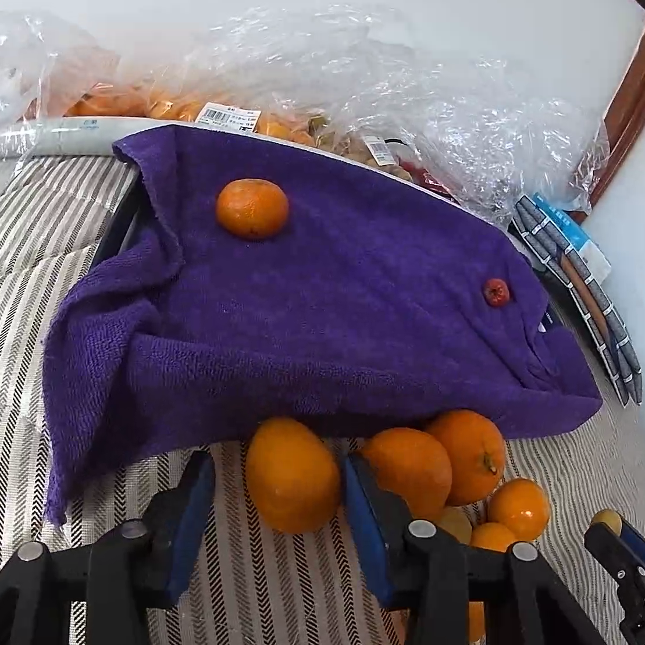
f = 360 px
Q1. Quick check: width of the yellow fruit at [290, 471] (cm)? No need to be exact. Tell me briefly.
A1. Around 3 cm across.

Q2. Camera-to-small red fruit at [497, 295] range (cm)? No need to be exact. Tell me briefly.
A2. Roughly 24 cm.

Q3. How far does the yellow fruit at [290, 471] lie from the point of view of this shot (cm)? No need to be exact. Answer in a sentence.
A3. I'd estimate 11 cm.

